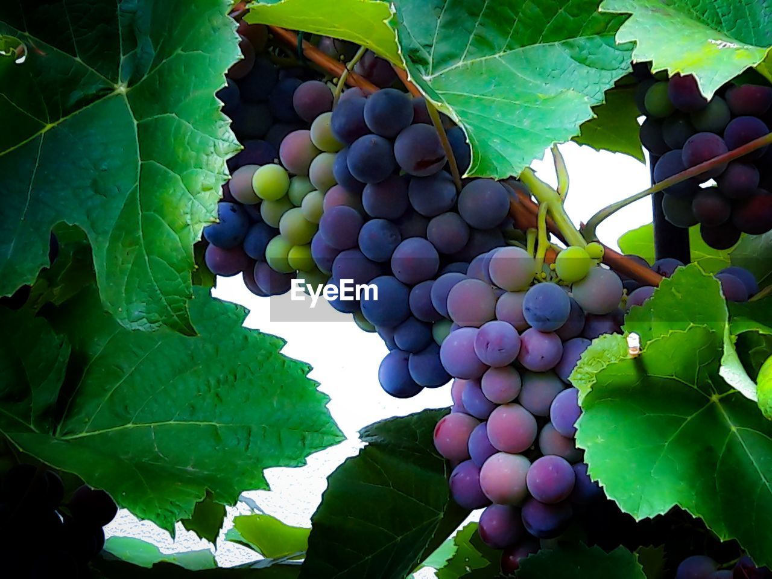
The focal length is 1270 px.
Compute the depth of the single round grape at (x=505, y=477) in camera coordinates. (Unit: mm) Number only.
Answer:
392
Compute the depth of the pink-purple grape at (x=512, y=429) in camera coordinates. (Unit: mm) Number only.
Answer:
394
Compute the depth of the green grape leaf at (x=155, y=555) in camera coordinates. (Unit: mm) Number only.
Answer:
534
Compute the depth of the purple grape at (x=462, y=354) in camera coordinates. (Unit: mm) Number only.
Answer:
397
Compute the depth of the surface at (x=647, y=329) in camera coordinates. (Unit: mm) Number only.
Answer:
382
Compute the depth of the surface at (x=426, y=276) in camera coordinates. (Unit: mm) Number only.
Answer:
418
